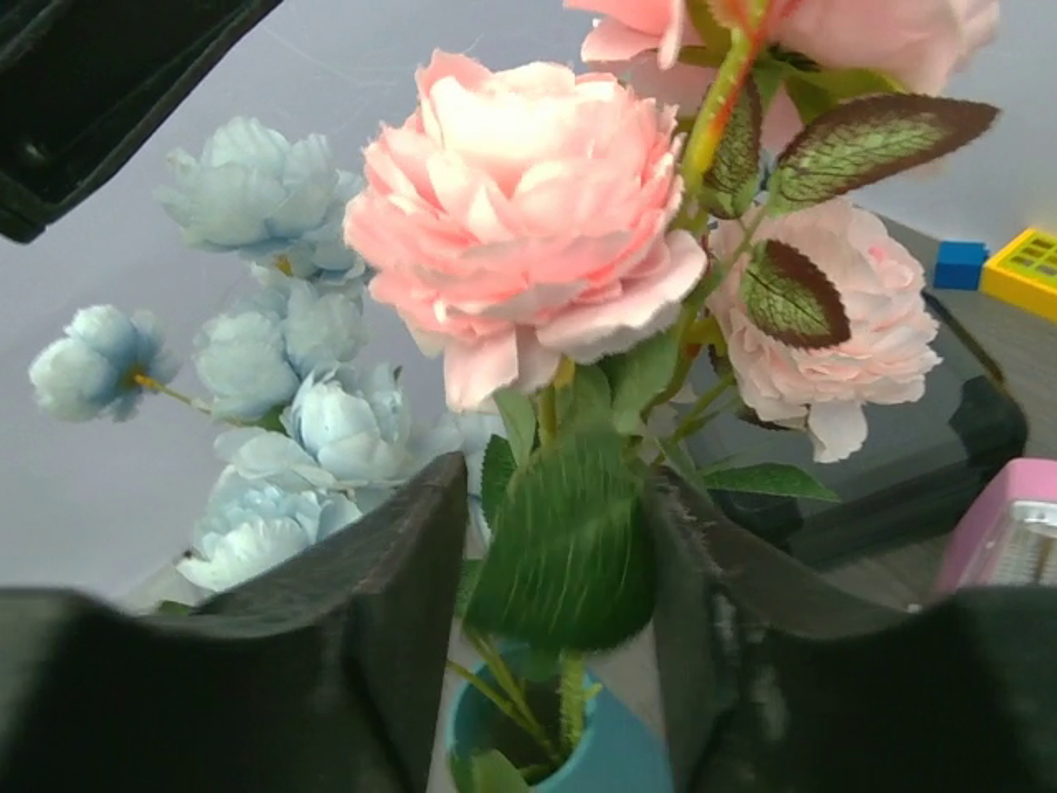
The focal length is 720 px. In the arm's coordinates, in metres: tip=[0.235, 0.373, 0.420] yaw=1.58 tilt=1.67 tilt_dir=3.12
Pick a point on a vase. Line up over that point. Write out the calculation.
Vase: pixel (616, 760)
Where the gripper would land: (551, 479)
Offset right in the picture: about -0.042 m (as if seen from straight overhead; perspective puts the point's pixel right of the landing spot)
Offset up in the picture: about 0.023 m (as if seen from straight overhead; perspective puts the point's pixel below the landing spot)
Picture right, in the arm's axes = (cos(yaw), sin(yaw)) = (cos(1.58), sin(1.58)) = (-0.009, 1.000)
Picture up, in the arm's axes = (-sin(yaw), cos(yaw)) = (-1.000, -0.009)
Move = offset right * picture right + offset up * picture up = -0.042 * (-0.009, 1.000) + 0.023 * (-1.000, -0.009) = (-0.023, -0.042) m
Goal = tip + move = (0.235, 0.373) + (-0.023, -0.042) = (0.212, 0.331) m
Length of the move = sqrt((-0.023)^2 + (-0.042)^2) = 0.048 m
Lined up before moving (within 0.02 m)? 0.048 >= 0.02, so no
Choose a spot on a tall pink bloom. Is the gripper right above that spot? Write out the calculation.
Tall pink bloom: pixel (516, 205)
Where the gripper would land: (551, 479)
Offset right in the picture: about 0.011 m (as if seen from straight overhead; perspective puts the point's pixel left of the landing spot)
Offset up in the picture: about 0.015 m
Picture right, in the arm's axes = (cos(yaw), sin(yaw)) = (cos(1.58), sin(1.58)) = (-0.009, 1.000)
Picture up, in the arm's axes = (-sin(yaw), cos(yaw)) = (-1.000, -0.009)
Move = offset right * picture right + offset up * picture up = 0.011 * (-0.009, 1.000) + 0.015 * (-1.000, -0.009) = (-0.015, 0.011) m
Goal = tip + move = (0.235, 0.373) + (-0.015, 0.011) = (0.220, 0.384) m
Length of the move = sqrt((-0.015)^2 + 0.011^2) = 0.019 m
Lined up (within 0.02 m)? 0.019 < 0.02, so yes
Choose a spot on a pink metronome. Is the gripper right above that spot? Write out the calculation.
Pink metronome: pixel (1031, 529)
Where the gripper would land: (551, 479)
Offset right in the picture: about 0.164 m
Offset up in the picture: about 0.095 m (as if seen from straight overhead; perspective puts the point's pixel below the landing spot)
Picture right, in the arm's axes = (cos(yaw), sin(yaw)) = (cos(1.58), sin(1.58)) = (-0.009, 1.000)
Picture up, in the arm's axes = (-sin(yaw), cos(yaw)) = (-1.000, -0.009)
Move = offset right * picture right + offset up * picture up = 0.164 * (-0.009, 1.000) + 0.095 * (-1.000, -0.009) = (-0.096, 0.163) m
Goal = tip + move = (0.235, 0.373) + (-0.096, 0.163) = (0.139, 0.536) m
Length of the move = sqrt((-0.096)^2 + 0.163^2) = 0.189 m
Lined up (within 0.02 m)? 0.189 >= 0.02, so no
